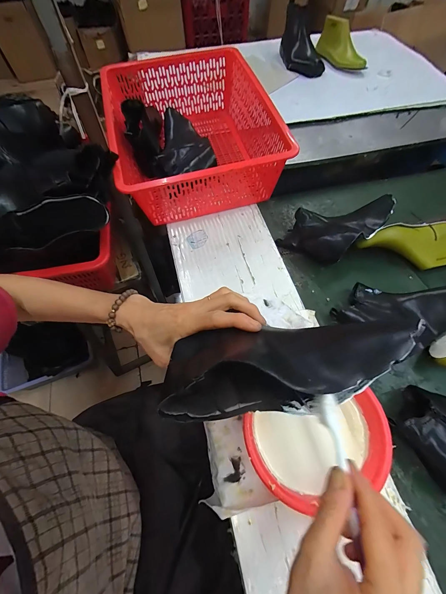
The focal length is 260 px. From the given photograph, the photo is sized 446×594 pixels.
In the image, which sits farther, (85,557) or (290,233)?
(290,233)

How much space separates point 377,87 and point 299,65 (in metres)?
0.30

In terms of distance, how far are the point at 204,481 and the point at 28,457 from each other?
34.2 cm

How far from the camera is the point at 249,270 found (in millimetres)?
558

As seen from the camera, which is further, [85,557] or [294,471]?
[294,471]

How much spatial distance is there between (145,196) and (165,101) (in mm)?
438

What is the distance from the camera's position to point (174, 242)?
598 mm

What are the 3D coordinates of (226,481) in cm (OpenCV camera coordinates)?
(0.5, 27.5, 38.1)

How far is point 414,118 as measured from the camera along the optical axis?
2.833 feet

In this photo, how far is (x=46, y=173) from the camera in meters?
0.45

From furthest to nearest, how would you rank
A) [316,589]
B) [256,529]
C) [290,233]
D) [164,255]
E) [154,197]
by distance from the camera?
[164,255] → [290,233] → [154,197] → [256,529] → [316,589]

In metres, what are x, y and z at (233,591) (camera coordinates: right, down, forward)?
(0.016, 0.456, 0.395)

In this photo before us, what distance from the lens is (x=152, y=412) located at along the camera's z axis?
1.551 ft

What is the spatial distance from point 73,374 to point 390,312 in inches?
49.03

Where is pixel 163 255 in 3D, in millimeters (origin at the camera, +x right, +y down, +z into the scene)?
(-251, -174, 1070)

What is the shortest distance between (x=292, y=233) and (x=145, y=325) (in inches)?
18.25

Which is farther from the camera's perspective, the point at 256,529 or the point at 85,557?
the point at 256,529

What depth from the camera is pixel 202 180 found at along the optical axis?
1.700 ft

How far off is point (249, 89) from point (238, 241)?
1.585 feet

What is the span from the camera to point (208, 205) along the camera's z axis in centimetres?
60.1

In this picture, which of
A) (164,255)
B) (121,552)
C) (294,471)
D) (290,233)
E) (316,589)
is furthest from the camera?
(164,255)

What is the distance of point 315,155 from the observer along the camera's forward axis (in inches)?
30.42

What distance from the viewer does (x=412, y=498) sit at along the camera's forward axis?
394 mm
